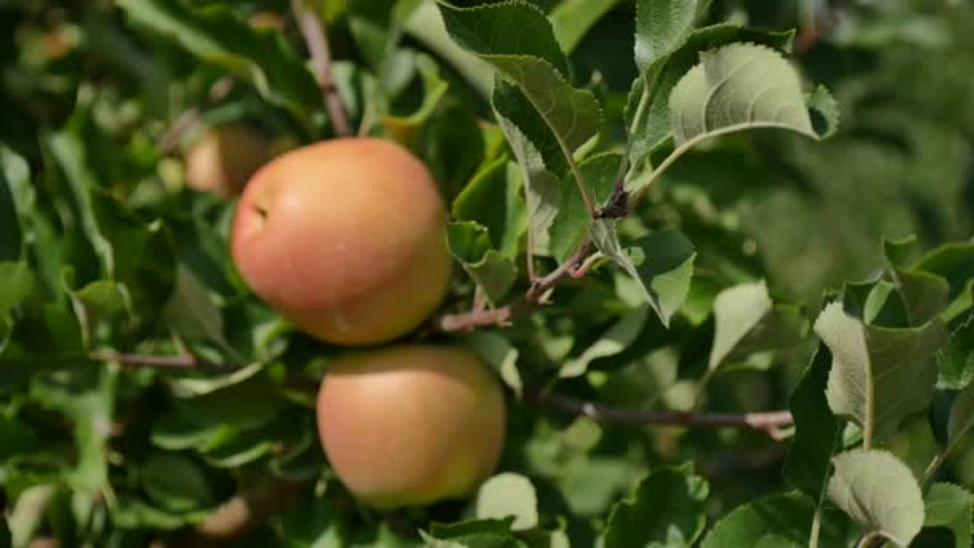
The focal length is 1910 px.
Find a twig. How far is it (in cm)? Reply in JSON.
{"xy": [662, 417], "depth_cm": 69.4}
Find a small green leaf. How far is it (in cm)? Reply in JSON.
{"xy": [813, 430], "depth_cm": 61.6}
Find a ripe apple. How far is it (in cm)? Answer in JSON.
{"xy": [345, 239], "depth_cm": 65.7}
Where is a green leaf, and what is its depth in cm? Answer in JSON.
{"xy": [672, 76], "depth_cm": 57.5}
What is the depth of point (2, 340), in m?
0.69
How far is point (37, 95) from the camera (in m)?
0.88
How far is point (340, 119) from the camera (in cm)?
73.9
